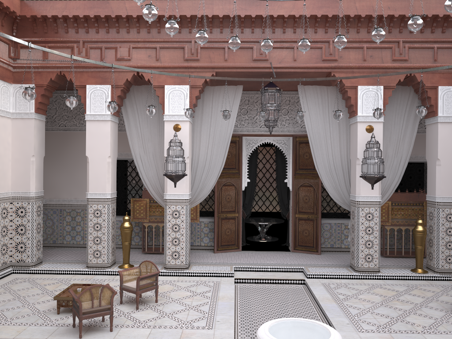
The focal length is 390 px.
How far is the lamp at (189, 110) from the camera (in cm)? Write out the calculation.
Endpoints: (189, 76), (189, 119)
Physical span ≈ 34.6 cm
Span in the image = 119 - 76 = 43 px
Distance from the camera = focal length * physical span / span in the image = 390 * 34.6 / 43 = 313.8 cm
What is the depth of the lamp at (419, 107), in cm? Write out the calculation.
Endpoints: (422, 75), (417, 114)
Physical span ≈ 30.0 cm
Span in the image = sqrt((422 - 417)^2 + (114 - 75)^2) = 39 px
Distance from the camera = focal length * physical span / span in the image = 390 * 30.0 / 39 = 300.0 cm
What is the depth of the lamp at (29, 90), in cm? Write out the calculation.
Endpoints: (28, 42), (34, 98)
Physical span ≈ 34.9 cm
Span in the image = sqrt((34 - 28)^2 + (98 - 42)^2) = 56 px
Distance from the camera = focal length * physical span / span in the image = 390 * 34.9 / 56 = 243.1 cm
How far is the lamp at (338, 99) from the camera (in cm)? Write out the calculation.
Endpoints: (340, 80), (334, 118)
Physical span ≈ 31.6 cm
Span in the image = sqrt((340 - 334)^2 + (118 - 80)^2) = 38 px
Distance from the camera = focal length * physical span / span in the image = 390 * 31.6 / 38 = 324.3 cm
